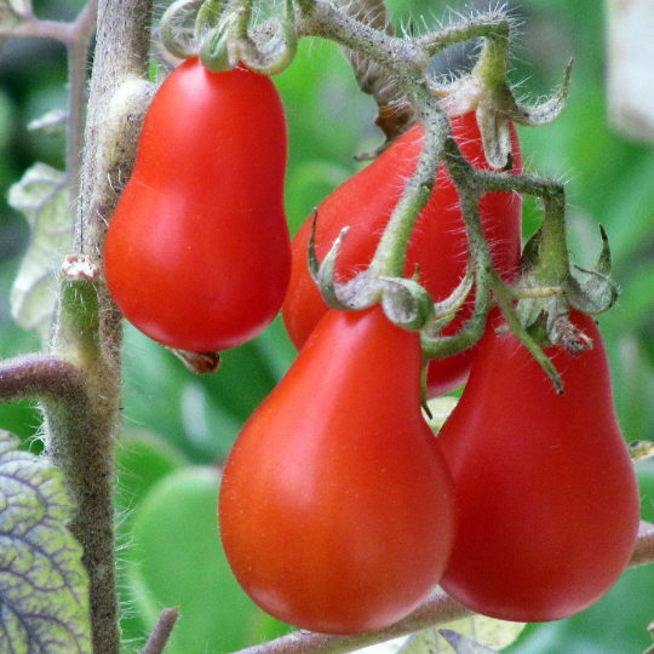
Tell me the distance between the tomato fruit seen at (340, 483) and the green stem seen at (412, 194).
43 millimetres
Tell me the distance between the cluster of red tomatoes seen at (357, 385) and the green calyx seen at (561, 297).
38 millimetres
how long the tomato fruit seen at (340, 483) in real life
46 millimetres
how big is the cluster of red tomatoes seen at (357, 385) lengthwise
95 millimetres
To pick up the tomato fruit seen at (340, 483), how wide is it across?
33 millimetres
